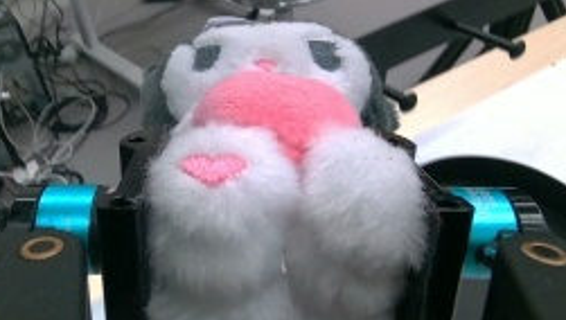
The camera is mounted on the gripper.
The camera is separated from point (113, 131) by 58.3 inches.
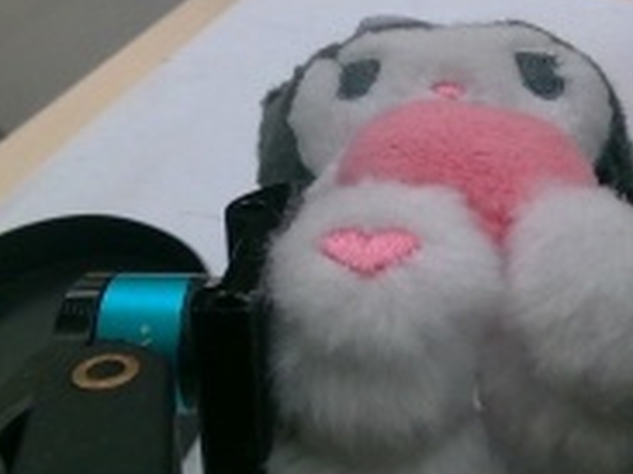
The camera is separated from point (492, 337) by 2.6 inches.
